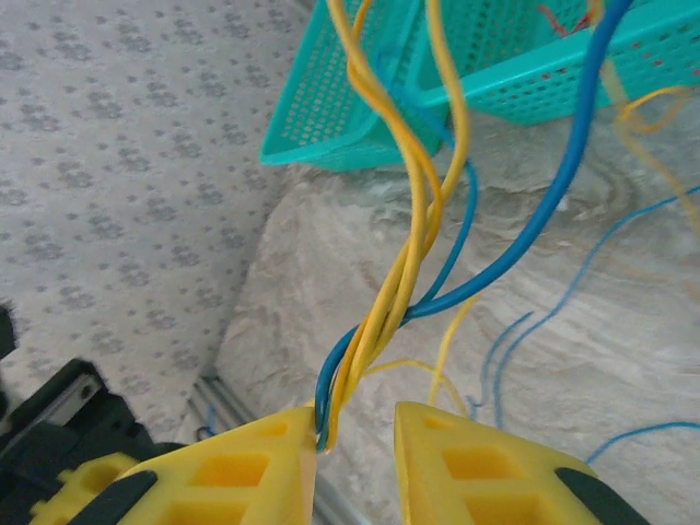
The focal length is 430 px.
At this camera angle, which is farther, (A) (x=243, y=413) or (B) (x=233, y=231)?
(B) (x=233, y=231)

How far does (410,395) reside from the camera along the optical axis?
0.368 metres

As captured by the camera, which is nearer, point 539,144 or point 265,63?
point 539,144

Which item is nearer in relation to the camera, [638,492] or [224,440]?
[224,440]

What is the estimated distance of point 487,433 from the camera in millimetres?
75

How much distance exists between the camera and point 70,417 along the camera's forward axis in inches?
7.13

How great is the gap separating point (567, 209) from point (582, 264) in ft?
0.149

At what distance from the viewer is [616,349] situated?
255 millimetres

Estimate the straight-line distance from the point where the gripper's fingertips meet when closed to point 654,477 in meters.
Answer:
0.216

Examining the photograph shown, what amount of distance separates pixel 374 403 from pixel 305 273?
234mm

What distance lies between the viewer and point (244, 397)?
1.977ft

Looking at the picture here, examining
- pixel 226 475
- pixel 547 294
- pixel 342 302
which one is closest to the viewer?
pixel 226 475

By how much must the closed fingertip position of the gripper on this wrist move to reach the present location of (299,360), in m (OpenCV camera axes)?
(-0.065, 0.084, 0.431)

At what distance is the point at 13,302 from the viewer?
61.0 cm

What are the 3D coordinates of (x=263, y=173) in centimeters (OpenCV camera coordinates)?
(-16.6, -16.8, 79.9)

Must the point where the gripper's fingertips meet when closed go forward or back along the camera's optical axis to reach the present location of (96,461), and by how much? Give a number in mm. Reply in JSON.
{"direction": "forward", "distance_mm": 65}

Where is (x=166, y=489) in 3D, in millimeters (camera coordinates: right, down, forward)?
(-26, 32, 60)

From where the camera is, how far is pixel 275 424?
0.265ft

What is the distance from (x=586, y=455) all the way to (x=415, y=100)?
0.263 metres

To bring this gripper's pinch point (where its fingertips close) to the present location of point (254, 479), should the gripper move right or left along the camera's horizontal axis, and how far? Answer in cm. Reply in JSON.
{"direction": "left", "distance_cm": 1.8}

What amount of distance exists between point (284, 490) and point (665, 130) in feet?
1.063

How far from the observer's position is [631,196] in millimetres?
277

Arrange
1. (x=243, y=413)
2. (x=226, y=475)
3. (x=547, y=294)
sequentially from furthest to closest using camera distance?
(x=243, y=413), (x=547, y=294), (x=226, y=475)

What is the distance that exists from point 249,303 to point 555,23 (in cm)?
55.0

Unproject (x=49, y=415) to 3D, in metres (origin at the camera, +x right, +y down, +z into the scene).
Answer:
(-0.123, 0.062, 0.173)

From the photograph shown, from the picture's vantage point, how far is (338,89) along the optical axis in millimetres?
603
